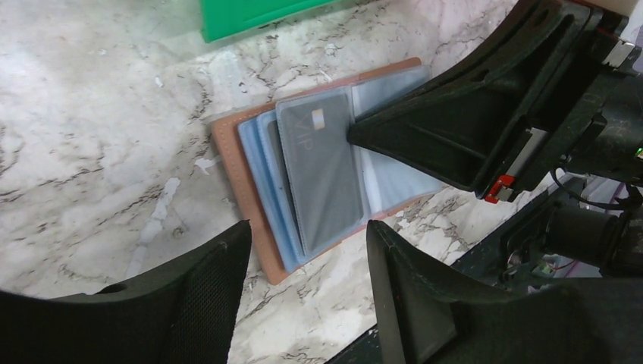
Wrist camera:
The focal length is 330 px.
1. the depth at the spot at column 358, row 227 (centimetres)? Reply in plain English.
The depth of the spot at column 358, row 227 is 23 centimetres.
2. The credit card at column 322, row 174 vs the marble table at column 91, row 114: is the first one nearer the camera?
no
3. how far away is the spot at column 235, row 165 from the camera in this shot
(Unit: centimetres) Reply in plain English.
The distance between the lens and the spot at column 235, row 165 is 17 centimetres.
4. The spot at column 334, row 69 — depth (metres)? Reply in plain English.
From the lens, the spot at column 334, row 69 is about 0.20 metres away.
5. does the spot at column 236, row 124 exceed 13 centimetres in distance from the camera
yes
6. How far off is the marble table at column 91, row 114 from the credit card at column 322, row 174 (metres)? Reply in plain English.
Going straight from the credit card at column 322, row 174 to the marble table at column 91, row 114 covers 0.12 metres.
